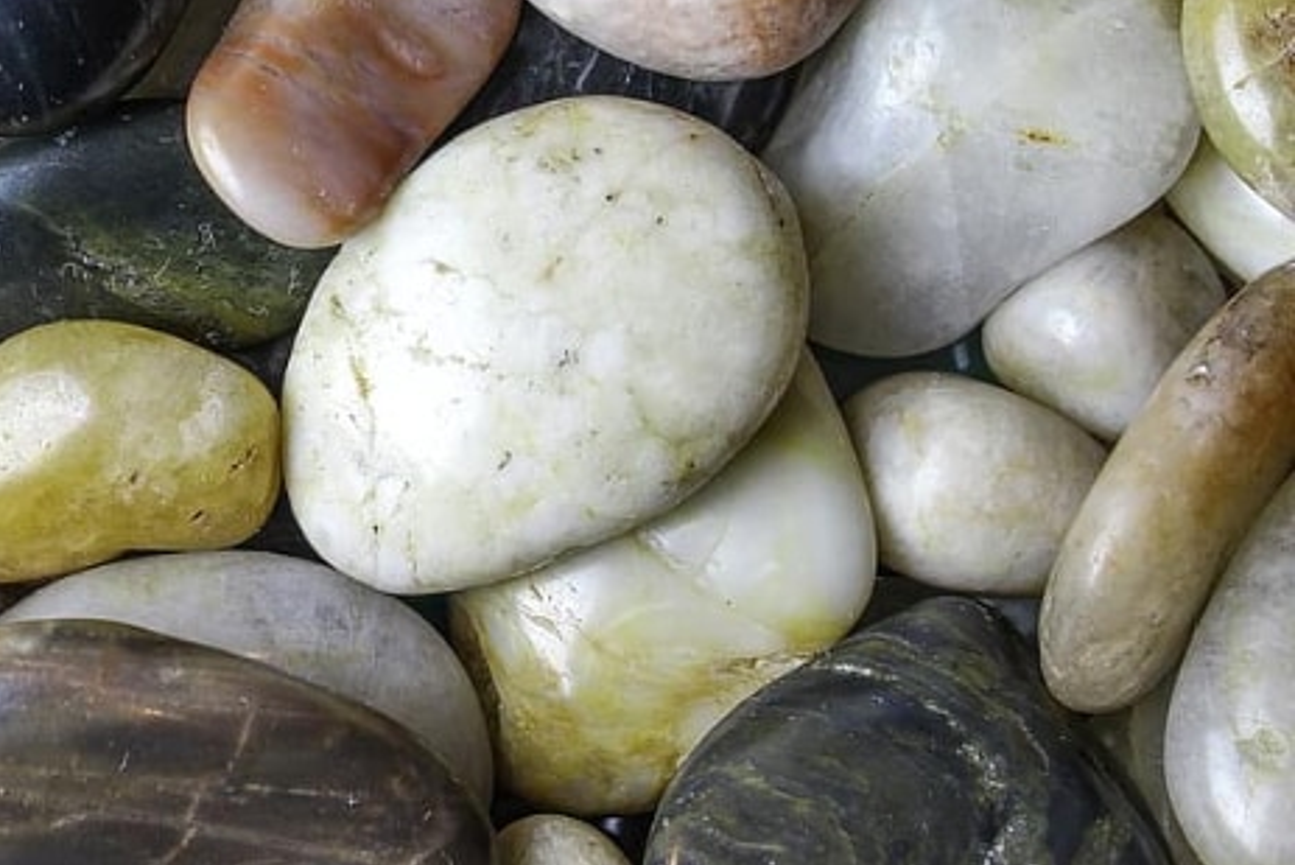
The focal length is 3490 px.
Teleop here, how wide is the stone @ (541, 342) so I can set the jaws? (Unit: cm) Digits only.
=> 2.9
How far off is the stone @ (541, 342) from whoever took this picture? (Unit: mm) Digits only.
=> 237
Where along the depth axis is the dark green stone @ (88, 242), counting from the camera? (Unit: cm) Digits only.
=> 25.1
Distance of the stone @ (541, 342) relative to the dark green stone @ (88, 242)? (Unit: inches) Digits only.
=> 1.4
